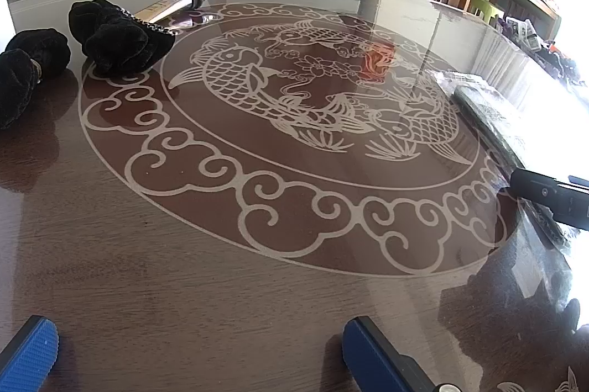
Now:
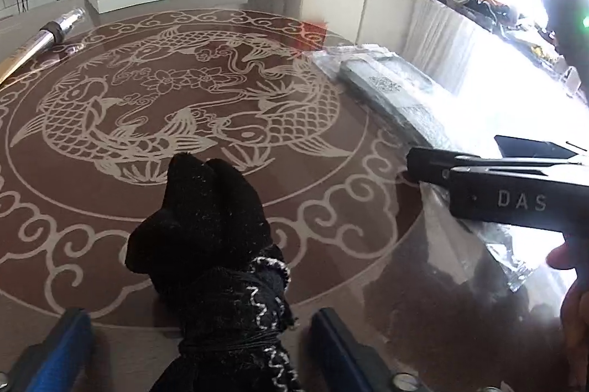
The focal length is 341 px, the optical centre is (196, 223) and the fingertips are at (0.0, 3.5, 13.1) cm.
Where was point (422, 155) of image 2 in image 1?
[525, 175]
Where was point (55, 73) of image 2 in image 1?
[199, 34]
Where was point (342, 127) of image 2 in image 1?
[463, 141]
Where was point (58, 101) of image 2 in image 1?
[213, 59]
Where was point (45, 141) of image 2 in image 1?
[210, 90]
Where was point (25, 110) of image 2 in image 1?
[177, 60]
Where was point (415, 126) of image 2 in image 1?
[515, 152]
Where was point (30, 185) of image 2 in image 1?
[203, 127]
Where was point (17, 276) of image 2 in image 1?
[202, 208]
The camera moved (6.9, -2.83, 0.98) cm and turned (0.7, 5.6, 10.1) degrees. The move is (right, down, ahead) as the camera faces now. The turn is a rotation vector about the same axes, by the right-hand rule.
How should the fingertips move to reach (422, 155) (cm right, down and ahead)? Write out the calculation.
Match in image 1: (525, 175)
Lens distortion: too large to triangulate
Depth: about 15.0 cm
Right of the camera: about 12.0 cm
Down from the camera: about -3.6 cm
From the fingertips = (right, down, depth) - fingertips = (12.0, -3.6, 15.0) - (0.0, 3.5, 13.1) = (12.0, -7.1, 1.9) cm
Between the fingers? no
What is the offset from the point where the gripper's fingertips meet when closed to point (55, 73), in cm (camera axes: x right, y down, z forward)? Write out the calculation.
Match in image 1: (199, 34)
Lens distortion: too large to triangulate
Depth: about 25.0 cm
Right of the camera: about -11.9 cm
Down from the camera: about -12.6 cm
From the fingertips = (right, down, depth) - fingertips = (-11.9, -12.6, 25.0) - (0.0, 3.5, 13.1) = (-11.9, -16.1, 11.9) cm
Between the fingers? no
